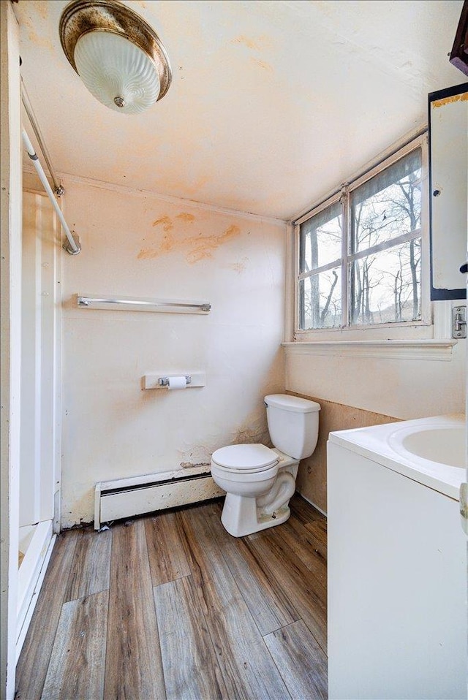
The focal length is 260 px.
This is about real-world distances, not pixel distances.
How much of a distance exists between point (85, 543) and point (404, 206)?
2.37 meters

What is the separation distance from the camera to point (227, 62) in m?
0.86

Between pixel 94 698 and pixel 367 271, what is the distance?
6.58ft

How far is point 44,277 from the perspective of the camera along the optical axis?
140cm

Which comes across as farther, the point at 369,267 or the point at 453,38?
the point at 369,267

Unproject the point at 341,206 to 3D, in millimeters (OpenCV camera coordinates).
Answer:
(655, -872, 1574)

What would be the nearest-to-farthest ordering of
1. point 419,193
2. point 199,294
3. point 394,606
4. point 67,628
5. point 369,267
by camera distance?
1. point 394,606
2. point 67,628
3. point 419,193
4. point 369,267
5. point 199,294

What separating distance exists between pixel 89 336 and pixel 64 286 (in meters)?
0.31

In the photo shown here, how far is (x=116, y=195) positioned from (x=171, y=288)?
0.62 metres

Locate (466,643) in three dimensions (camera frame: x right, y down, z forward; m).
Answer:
(0.39, 0.49, 0.43)

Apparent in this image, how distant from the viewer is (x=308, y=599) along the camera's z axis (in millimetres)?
1084

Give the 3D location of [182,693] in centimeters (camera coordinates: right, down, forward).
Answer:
(-16, 105, 79)

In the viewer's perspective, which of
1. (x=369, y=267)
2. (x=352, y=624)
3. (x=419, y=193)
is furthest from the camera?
(x=369, y=267)

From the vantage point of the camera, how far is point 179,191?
5.27 feet

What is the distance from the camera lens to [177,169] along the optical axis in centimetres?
140

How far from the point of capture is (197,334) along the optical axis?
176 centimetres

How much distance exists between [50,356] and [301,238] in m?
1.83

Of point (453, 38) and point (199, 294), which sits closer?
point (453, 38)

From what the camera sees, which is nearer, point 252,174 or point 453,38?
point 453,38

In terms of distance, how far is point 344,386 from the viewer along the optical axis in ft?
4.87

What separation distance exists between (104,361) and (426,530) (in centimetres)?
157

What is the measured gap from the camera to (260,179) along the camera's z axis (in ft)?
4.87

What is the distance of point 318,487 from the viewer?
1.67m
